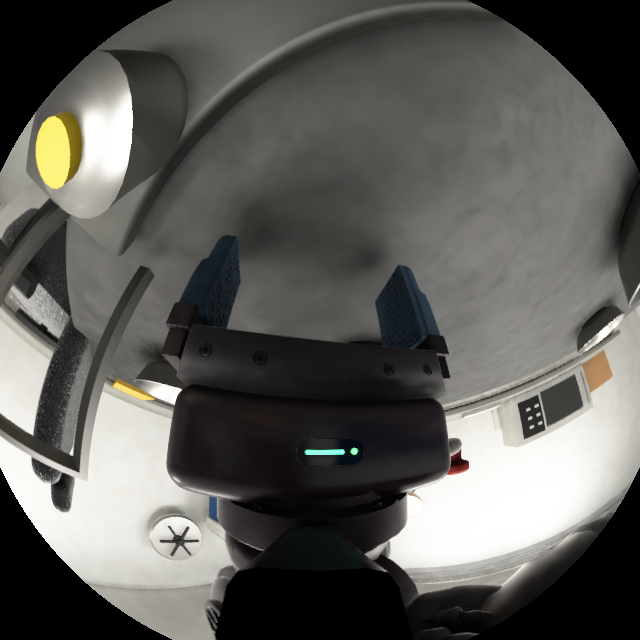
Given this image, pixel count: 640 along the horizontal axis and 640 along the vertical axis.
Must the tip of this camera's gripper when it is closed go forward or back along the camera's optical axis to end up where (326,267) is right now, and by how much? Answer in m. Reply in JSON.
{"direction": "forward", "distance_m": 0.022}

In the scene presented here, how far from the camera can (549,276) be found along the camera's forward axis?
5.27 inches

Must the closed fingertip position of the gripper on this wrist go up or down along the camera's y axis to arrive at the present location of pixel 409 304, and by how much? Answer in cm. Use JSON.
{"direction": "down", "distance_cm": 2.2}

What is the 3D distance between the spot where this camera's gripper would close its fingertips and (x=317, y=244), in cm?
2.1

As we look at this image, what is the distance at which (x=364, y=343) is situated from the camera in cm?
23.1

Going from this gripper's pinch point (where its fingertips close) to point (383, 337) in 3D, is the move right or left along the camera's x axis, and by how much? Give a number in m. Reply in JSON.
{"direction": "right", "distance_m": 0.043}

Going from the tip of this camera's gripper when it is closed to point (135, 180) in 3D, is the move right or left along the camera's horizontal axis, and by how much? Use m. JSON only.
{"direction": "left", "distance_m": 0.066}

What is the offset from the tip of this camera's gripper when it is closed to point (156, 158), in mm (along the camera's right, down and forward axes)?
(-60, -32, -81)

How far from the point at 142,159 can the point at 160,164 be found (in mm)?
22

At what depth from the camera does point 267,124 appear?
6.9 cm

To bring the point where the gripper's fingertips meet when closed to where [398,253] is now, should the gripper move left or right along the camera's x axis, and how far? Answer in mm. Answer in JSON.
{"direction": "right", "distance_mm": 58}

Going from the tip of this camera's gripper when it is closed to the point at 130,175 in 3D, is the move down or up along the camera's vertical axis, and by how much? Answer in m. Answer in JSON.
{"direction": "up", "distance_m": 0.019}

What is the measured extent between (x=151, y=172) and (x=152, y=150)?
18 millimetres

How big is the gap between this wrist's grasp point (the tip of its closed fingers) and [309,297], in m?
0.051

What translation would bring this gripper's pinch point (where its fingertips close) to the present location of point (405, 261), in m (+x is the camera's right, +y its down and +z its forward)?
(0.065, -0.013, 0.015)

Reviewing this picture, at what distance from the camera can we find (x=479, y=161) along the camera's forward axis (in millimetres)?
73

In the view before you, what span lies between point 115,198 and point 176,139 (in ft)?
0.114

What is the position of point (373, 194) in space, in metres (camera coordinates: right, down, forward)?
(0.030, -0.071, 0.103)

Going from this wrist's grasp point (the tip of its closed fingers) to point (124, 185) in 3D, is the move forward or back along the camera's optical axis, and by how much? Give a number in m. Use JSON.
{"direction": "back", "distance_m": 0.088}

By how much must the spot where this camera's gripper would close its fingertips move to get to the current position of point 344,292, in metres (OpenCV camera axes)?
(0.023, 0.007, 0.044)
